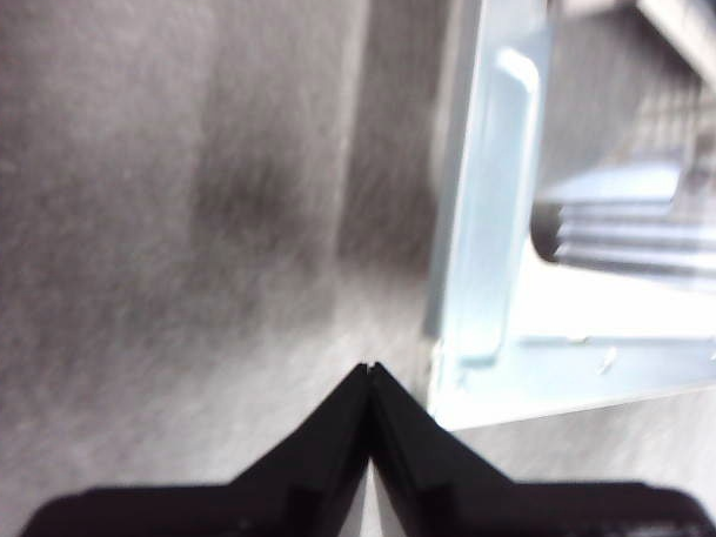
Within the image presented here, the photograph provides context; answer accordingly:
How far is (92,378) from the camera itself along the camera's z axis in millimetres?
112

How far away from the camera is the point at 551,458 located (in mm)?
247

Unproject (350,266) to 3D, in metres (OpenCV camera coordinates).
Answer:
(-0.002, -0.001, 0.155)

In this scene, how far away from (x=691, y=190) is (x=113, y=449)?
0.342 m

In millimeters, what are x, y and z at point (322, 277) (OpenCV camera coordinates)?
(-10, 3, 149)

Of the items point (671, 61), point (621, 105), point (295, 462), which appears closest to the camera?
point (295, 462)

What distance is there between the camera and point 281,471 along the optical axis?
8.2 cm

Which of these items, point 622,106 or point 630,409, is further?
point 630,409

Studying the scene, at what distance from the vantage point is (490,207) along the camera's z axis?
12.2 cm

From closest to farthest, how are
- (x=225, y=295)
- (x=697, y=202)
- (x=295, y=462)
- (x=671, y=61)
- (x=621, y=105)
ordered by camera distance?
(x=295, y=462) → (x=225, y=295) → (x=621, y=105) → (x=671, y=61) → (x=697, y=202)

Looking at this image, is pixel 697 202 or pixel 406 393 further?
pixel 697 202

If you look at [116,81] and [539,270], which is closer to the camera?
[116,81]

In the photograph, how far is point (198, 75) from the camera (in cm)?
12.1

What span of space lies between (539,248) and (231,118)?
14.2 cm

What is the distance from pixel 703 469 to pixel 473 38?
439mm

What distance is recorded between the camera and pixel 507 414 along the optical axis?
135 millimetres

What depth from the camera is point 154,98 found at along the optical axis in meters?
0.115

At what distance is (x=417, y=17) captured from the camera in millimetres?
162

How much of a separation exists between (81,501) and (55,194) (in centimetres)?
6.8

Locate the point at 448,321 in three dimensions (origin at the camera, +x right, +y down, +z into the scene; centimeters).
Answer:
(2.0, 1.2, 11.6)

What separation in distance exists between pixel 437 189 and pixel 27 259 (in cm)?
11.7

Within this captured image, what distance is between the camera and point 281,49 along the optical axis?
0.437 ft
